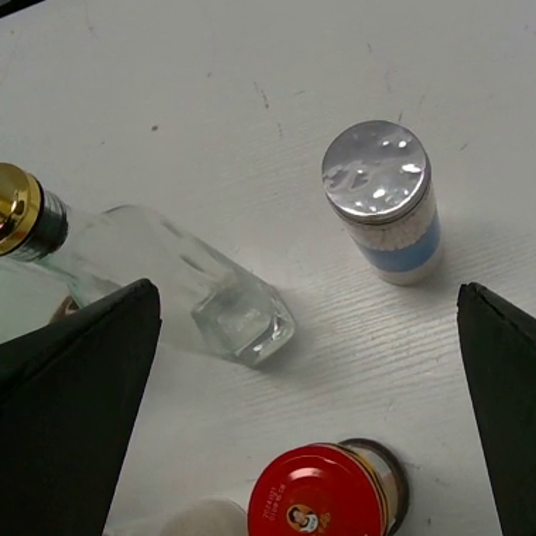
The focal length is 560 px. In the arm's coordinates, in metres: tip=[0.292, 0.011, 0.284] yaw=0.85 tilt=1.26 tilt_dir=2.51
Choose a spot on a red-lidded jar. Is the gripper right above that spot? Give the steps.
Red-lidded jar: at (328, 502)
Going straight down, the gripper lands at: (419, 385)
Error right in the image ≈ -0.030 m
Error up in the image ≈ -0.065 m
Image right, in the arm's axes = (cos(yaw), sin(yaw)) = (cos(0.85), sin(0.85)) = (0.660, 0.751)
Image up, in the arm's axes = (-sin(yaw), cos(yaw)) = (-0.751, 0.660)
Move = error right × image right + error up × image up = -0.030 × (0.660, 0.751) + (-0.065) × (-0.751, 0.660) = (0.029, -0.065) m
Goal = tip + move = (0.292, 0.011) + (0.029, -0.065) = (0.321, -0.054) m
Distance to move = √(0.029² + (-0.065)²) = 0.071 m
Lined up (within 0.02 m)? 0.071 ≥ 0.02, so no
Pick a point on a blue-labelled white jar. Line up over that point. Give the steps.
Blue-labelled white jar: at (376, 167)
Going straight down, the gripper lands at: (419, 385)
Error right in the image ≈ -0.001 m
Error up in the image ≈ 0.098 m
Image right, in the arm's axes = (cos(yaw), sin(yaw)) = (cos(0.85), sin(0.85)) = (0.660, 0.751)
Image up, in the arm's axes = (-sin(yaw), cos(yaw)) = (-0.751, 0.660)
Move = error right × image right + error up × image up = -0.001 × (0.660, 0.751) + 0.098 × (-0.751, 0.660) = (-0.074, 0.064) m
Goal = tip + move = (0.292, 0.011) + (-0.074, 0.064) = (0.218, 0.075) m
Distance to move = √((-0.074)² + 0.064²) = 0.098 m
Already lined up (within 0.02 m)? 0.098 ≥ 0.02, so no
